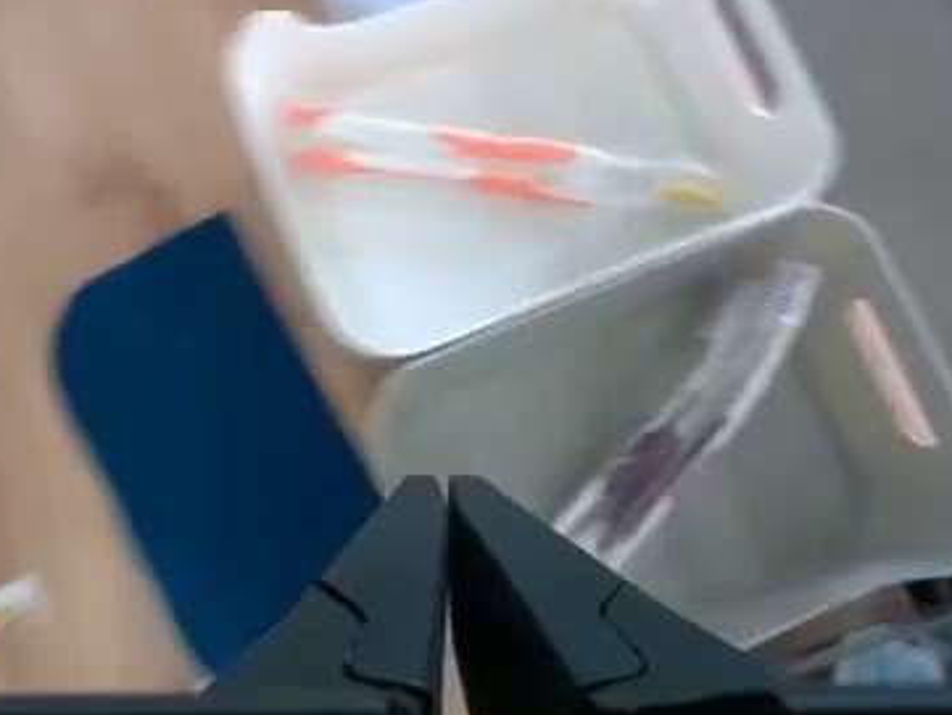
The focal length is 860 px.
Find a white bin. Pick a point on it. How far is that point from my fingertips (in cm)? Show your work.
Where the fingertips would meet: pixel (464, 518), depth ≈ 10.9 cm
White bin: pixel (581, 48), depth ≈ 38.8 cm
Ahead = object depth - fingertip depth = 38.8 - 10.9 = 27.9 cm
Right of the fingertips ≈ 8.0 cm
Down from the fingertips ≈ -16.5 cm
Total distance = √(ahead² + right² + down²) = √(27.9² + 8.0² + (-16.5)²) = 33.4 cm
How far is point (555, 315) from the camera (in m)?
0.307
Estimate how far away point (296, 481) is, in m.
0.357
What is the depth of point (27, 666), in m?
0.344
